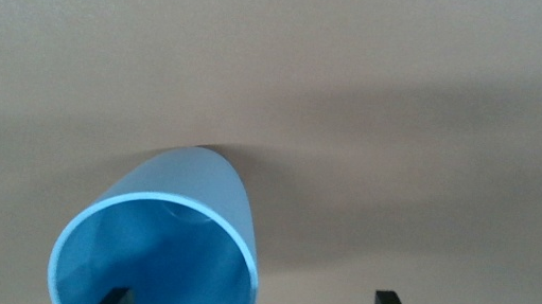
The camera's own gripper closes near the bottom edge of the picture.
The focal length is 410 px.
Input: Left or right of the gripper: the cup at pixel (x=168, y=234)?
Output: Left.
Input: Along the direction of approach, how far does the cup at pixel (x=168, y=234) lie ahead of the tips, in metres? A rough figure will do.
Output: About 0.08 metres.
